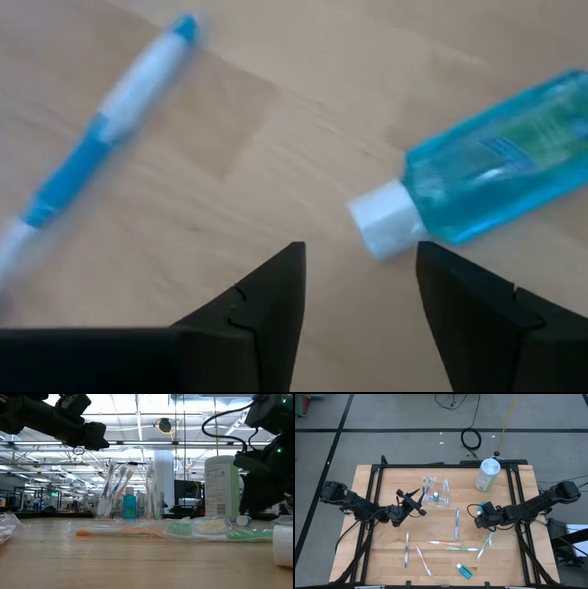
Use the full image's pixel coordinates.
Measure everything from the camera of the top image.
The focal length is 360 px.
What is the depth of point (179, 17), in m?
0.182
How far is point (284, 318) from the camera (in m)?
0.076
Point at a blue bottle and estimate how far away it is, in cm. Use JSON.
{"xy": [515, 159], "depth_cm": 11.9}
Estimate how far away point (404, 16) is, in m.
0.157
